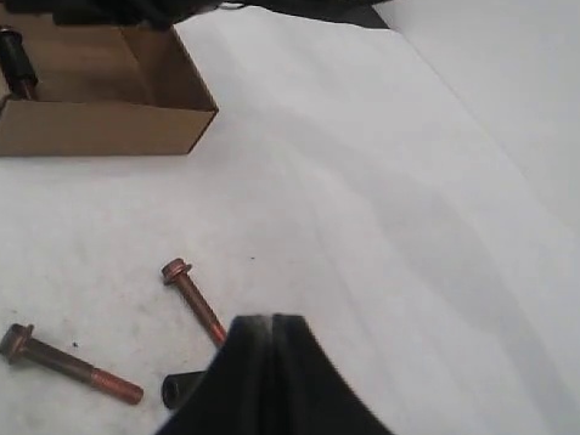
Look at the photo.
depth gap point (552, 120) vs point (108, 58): 0.284 meters.
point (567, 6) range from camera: 0.737 meters.
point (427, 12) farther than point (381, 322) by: 0.397 meters.
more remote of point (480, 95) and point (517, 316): Point (480, 95).
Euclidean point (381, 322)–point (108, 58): 0.309 meters.
